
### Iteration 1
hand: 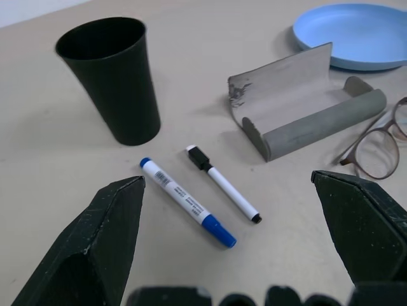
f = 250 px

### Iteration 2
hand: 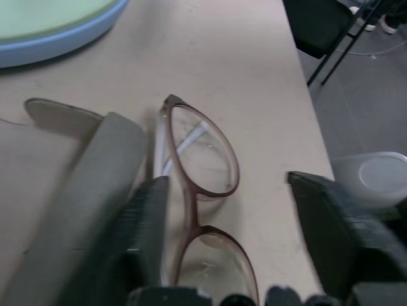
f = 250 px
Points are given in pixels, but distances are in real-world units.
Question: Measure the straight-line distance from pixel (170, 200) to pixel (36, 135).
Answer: Around 6.8 centimeters

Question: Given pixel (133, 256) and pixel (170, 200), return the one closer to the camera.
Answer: Pixel (133, 256)

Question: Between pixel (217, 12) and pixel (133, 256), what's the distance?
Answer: Around 20.9 centimeters

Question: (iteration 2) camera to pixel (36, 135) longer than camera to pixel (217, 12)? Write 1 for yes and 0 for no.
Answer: 0

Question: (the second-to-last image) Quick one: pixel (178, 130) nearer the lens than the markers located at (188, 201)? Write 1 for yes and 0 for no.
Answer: 0

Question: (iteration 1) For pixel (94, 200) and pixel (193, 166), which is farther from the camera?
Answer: Pixel (193, 166)

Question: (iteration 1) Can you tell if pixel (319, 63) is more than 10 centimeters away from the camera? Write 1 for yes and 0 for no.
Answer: 1

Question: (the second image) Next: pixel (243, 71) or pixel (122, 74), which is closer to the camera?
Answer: Pixel (122, 74)

